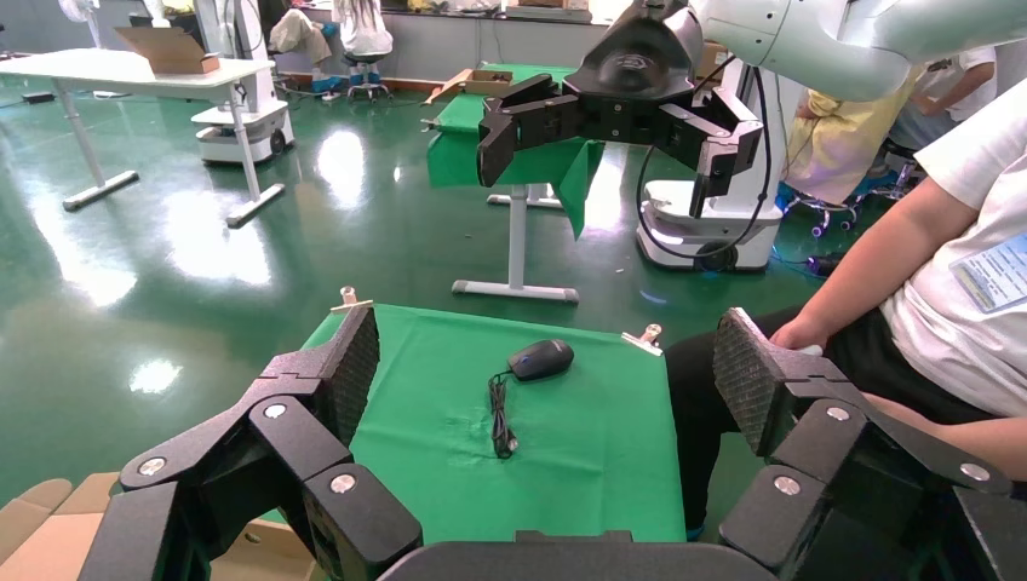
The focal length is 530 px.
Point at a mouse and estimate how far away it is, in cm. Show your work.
Position in the image: (544, 360)
Edges: (511, 371), (571, 349)
Size in pixels = sqrt((571 - 511)^2 + (371 - 349)^2) = 64 px
Physical size: about 10.3 cm
Distance = focal length * physical size / size in pixels = 530 * 10.3 / 64 = 85.3 cm
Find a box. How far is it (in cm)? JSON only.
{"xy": [51, 517], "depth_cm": 59.5}
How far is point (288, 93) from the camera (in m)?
5.12
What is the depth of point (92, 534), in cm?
57.6
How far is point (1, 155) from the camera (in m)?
3.46
